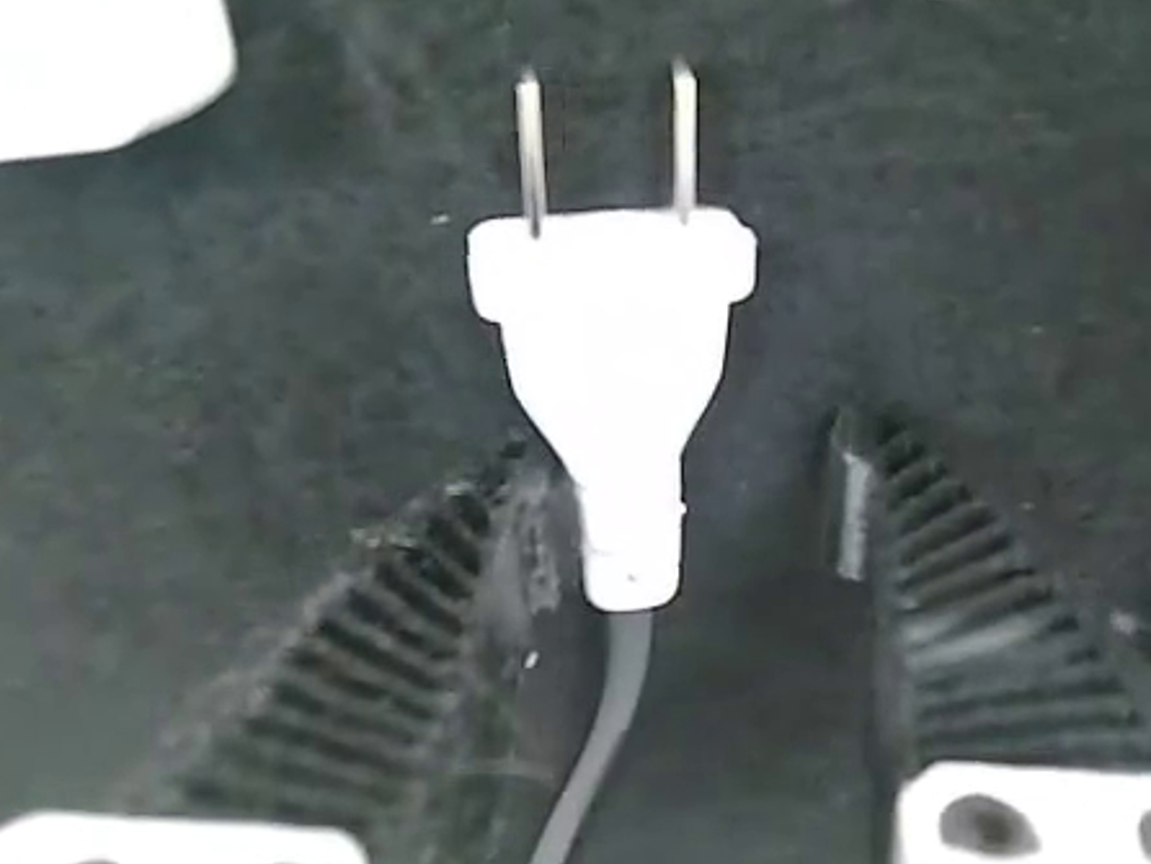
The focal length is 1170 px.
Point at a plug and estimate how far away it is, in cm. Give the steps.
Location: (618, 321)
Edge pixels: (510, 372), (753, 278)
Apparent size = √((753 - 510)² + (372 - 278)²) = 261 px
Actual size ≈ 2.3 cm
Distance = focal length · actual size / apparent size = 1170 · 2.3 / 261 = 10.3 cm
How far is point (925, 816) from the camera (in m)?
0.075
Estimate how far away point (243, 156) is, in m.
0.102
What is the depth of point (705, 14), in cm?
9.9
